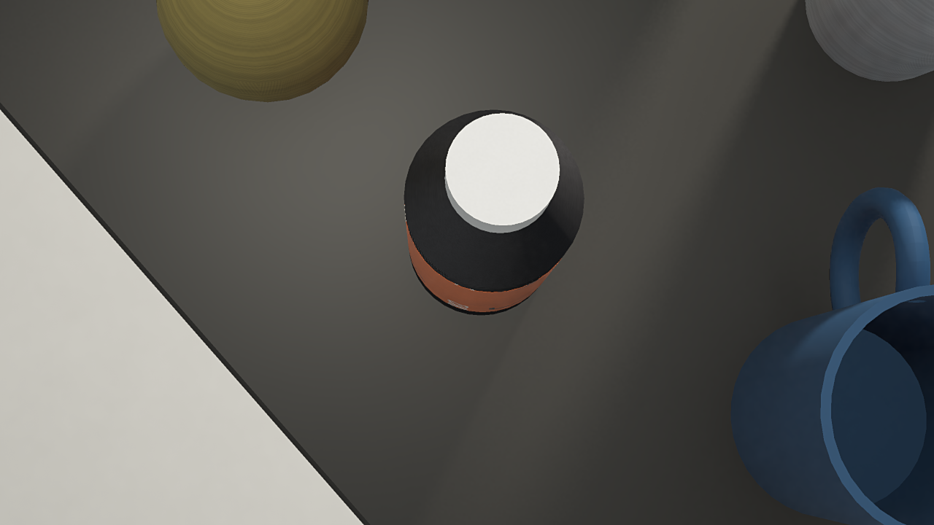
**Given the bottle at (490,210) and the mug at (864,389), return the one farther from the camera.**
mug

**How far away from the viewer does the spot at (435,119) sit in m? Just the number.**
0.468

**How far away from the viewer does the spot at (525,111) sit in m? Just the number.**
0.469

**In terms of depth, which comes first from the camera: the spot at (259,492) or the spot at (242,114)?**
spot at (242,114)

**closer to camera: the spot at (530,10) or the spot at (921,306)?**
spot at (921,306)

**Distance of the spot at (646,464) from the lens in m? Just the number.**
0.454

